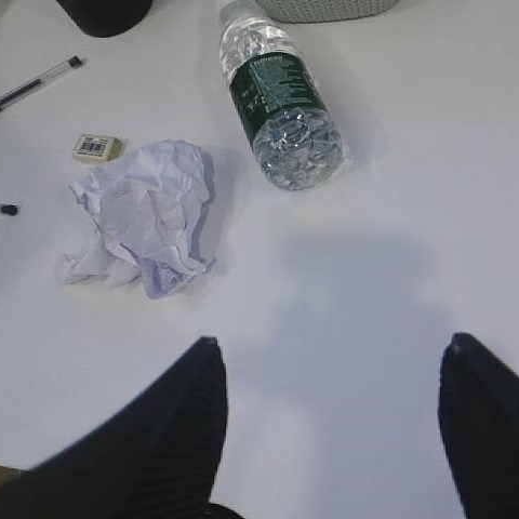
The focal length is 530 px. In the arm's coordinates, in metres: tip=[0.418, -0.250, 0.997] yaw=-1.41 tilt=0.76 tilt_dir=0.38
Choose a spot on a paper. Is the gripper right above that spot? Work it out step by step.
Paper: at (143, 199)
Going straight down, the gripper lands at: (395, 388)
Gap right in the image ≈ -0.153 m
Gap up in the image ≈ 0.118 m
Image right, in the arm's axes = (cos(yaw), sin(yaw)) = (cos(-1.41), sin(-1.41)) = (0.160, -0.987)
Image up, in the arm's axes = (-sin(yaw), cos(yaw)) = (0.987, 0.160)
Move = gap right × image right + gap up × image up = -0.153 × (0.160, -0.987) + 0.118 × (0.987, 0.160) = (0.092, 0.170) m
Goal = tip + move = (0.418, -0.250) + (0.092, 0.170) = (0.510, -0.080) m
Distance to move = √(0.092² + 0.170²) = 0.193 m
Lined up (within 0.02 m)? 0.193 ≥ 0.02, so no
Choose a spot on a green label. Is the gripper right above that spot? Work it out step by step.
Green label: at (270, 83)
Going straight down, the gripper lands at: (395, 388)
Gap right in the image ≈ -0.071 m
Gap up in the image ≈ 0.196 m
Image right, in the arm's axes = (cos(yaw), sin(yaw)) = (cos(-1.41), sin(-1.41)) = (0.160, -0.987)
Image up, in the arm's axes = (-sin(yaw), cos(yaw)) = (0.987, 0.160)
Move = gap right × image right + gap up × image up = -0.071 × (0.160, -0.987) + 0.196 × (0.987, 0.160) = (0.182, 0.101) m
Goal = tip + move = (0.418, -0.250) + (0.182, 0.101) = (0.600, -0.149) m
Distance to move = √(0.182² + 0.101²) = 0.208 m
Lined up (within 0.02 m)? 0.208 ≥ 0.02, so no
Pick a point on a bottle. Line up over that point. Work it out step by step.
Bottle: at (290, 129)
Going straight down, the gripper lands at: (395, 388)
Gap right in the image ≈ -0.057 m
Gap up in the image ≈ 0.160 m
Image right, in the arm's axes = (cos(yaw), sin(yaw)) = (cos(-1.41), sin(-1.41)) = (0.160, -0.987)
Image up, in the arm's axes = (-sin(yaw), cos(yaw)) = (0.987, 0.160)
Move = gap right × image right + gap up × image up = -0.057 × (0.160, -0.987) + 0.160 × (0.987, 0.160) = (0.149, 0.082) m
Goal = tip + move = (0.418, -0.250) + (0.149, 0.082) = (0.567, -0.168) m
Distance to move = √(0.149² + 0.082²) = 0.170 m
Lined up before moving (within 0.02 m)? 0.170 ≥ 0.02, so no
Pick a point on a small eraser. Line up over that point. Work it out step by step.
Small eraser: at (95, 148)
Going straight down, the gripper lands at: (395, 388)
Gap right in the image ≈ -0.231 m
Gap up in the image ≈ 0.191 m
Image right, in the arm's axes = (cos(yaw), sin(yaw)) = (cos(-1.41), sin(-1.41)) = (0.160, -0.987)
Image up, in the arm's axes = (-sin(yaw), cos(yaw)) = (0.987, 0.160)
Move = gap right × image right + gap up × image up = -0.231 × (0.160, -0.987) + 0.191 × (0.987, 0.160) = (0.152, 0.259) m
Goal = tip + move = (0.418, -0.250) + (0.152, 0.259) = (0.570, 0.009) m
Distance to move = √(0.152² + 0.259²) = 0.300 m
Lined up before moving (within 0.02 m)? 0.300 ≥ 0.02, so no
